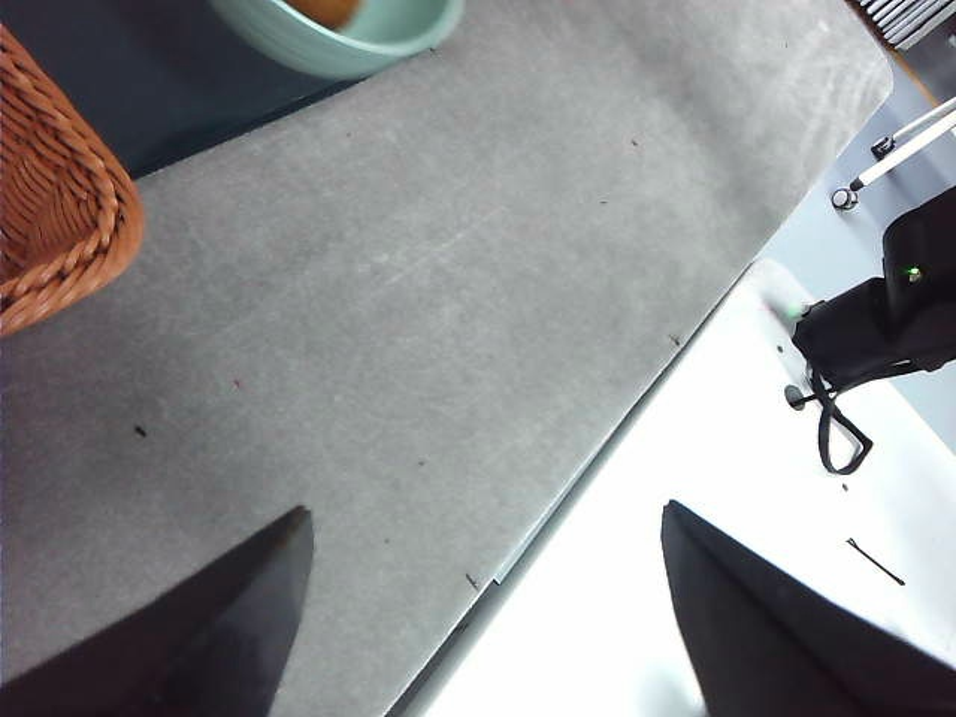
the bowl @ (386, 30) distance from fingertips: 36.8 centimetres
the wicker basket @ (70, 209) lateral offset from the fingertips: 15.2 centimetres to the left
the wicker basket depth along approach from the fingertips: 14.4 centimetres
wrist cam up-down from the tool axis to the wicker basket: 3.5 centimetres up
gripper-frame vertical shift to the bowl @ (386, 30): 11.3 centimetres up
